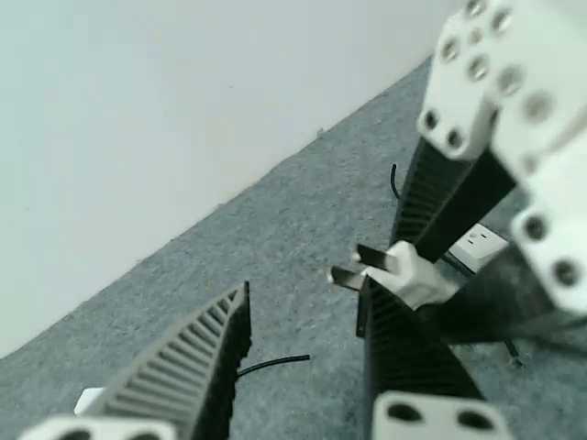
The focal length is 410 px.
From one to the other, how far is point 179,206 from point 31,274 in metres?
0.17

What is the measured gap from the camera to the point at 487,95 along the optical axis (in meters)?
0.10

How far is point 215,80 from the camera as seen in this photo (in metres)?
0.50

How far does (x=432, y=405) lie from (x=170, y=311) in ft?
1.24

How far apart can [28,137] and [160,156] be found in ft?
0.43

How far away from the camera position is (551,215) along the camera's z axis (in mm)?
82

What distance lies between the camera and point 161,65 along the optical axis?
461mm

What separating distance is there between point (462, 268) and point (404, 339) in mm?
268

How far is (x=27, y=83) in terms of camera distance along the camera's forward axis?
0.39 metres

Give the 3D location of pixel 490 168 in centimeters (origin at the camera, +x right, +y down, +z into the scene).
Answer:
(5.4, -1.4, 11.2)

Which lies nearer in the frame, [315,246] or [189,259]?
[315,246]

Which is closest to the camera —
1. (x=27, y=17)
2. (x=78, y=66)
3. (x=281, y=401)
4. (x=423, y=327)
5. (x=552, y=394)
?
(x=423, y=327)

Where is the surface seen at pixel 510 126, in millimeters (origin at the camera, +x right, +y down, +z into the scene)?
(47, -20, 90)

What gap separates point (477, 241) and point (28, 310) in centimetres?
45.6

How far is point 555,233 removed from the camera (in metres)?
0.08

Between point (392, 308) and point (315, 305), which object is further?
point (315, 305)

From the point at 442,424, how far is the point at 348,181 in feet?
1.44

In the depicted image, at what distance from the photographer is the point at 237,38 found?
505 mm

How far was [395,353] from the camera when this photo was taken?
0.09 m

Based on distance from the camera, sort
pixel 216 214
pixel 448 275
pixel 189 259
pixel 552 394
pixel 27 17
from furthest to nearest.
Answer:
pixel 216 214 > pixel 189 259 > pixel 27 17 > pixel 448 275 > pixel 552 394

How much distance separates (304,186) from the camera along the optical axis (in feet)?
1.71

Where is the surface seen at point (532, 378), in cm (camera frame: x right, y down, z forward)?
(14.7, 9.6, 25.4)

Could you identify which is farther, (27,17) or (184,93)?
(184,93)
